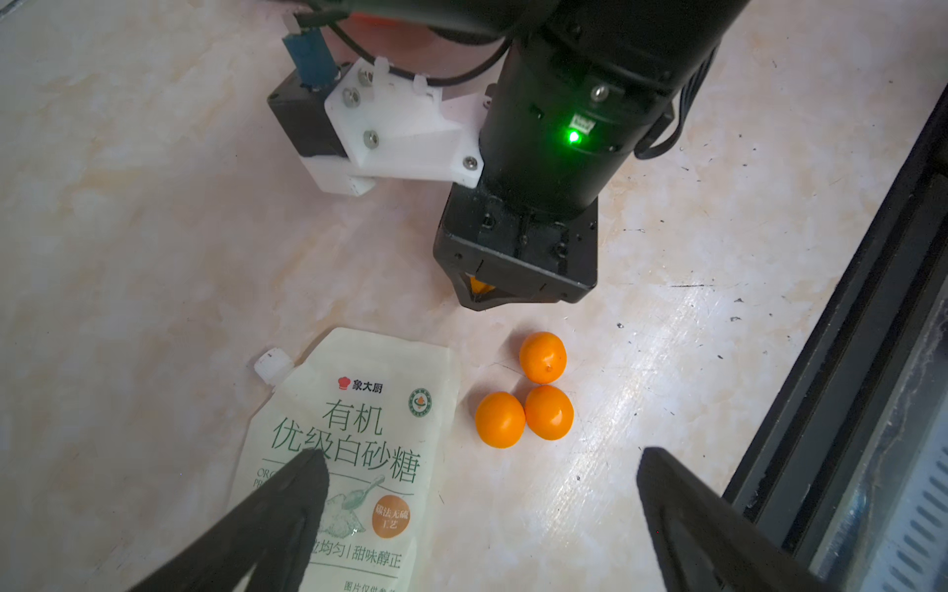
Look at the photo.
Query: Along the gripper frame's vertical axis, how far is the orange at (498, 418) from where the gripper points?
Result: down: 8.0 cm
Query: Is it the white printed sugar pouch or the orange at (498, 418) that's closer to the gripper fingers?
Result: orange
